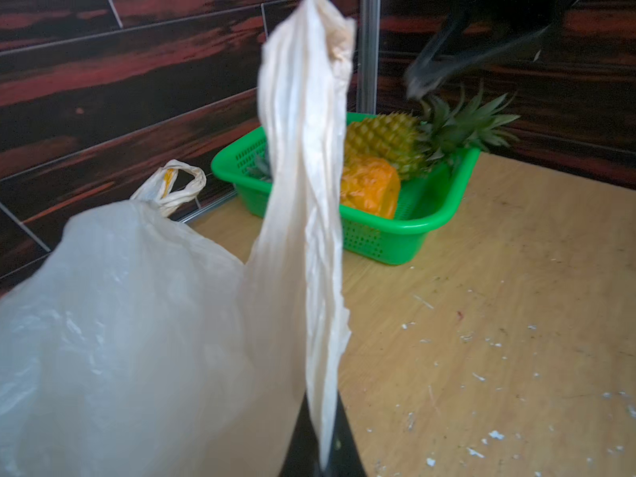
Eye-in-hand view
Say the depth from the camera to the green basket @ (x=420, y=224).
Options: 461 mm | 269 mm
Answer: 269 mm
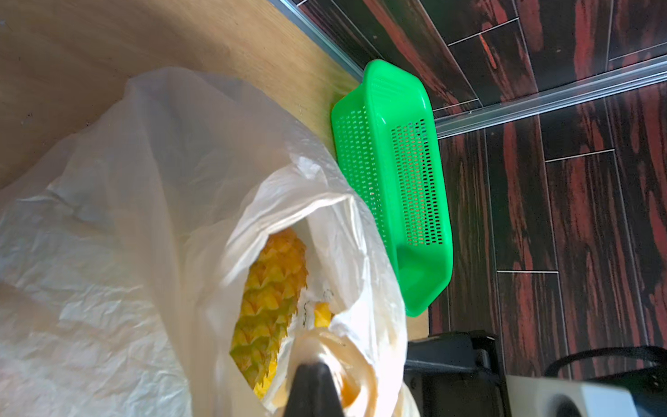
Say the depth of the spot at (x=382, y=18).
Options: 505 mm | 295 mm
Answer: 505 mm
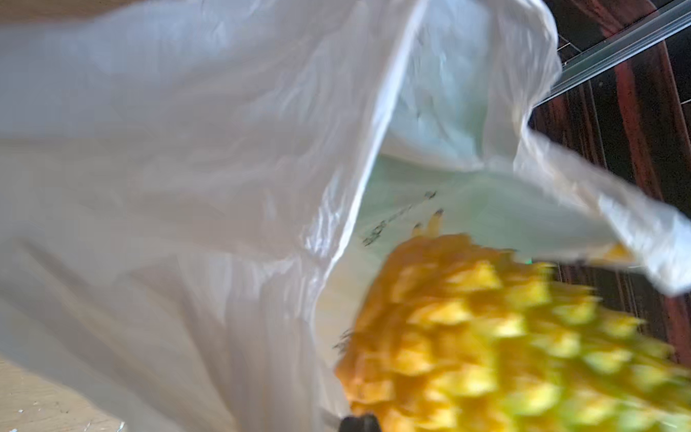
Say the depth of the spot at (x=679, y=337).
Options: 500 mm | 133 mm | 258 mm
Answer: 500 mm
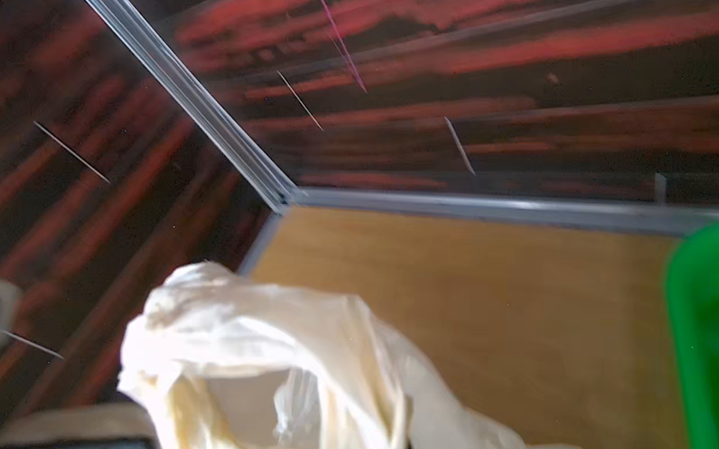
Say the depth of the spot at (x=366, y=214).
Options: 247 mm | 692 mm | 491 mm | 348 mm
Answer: 692 mm
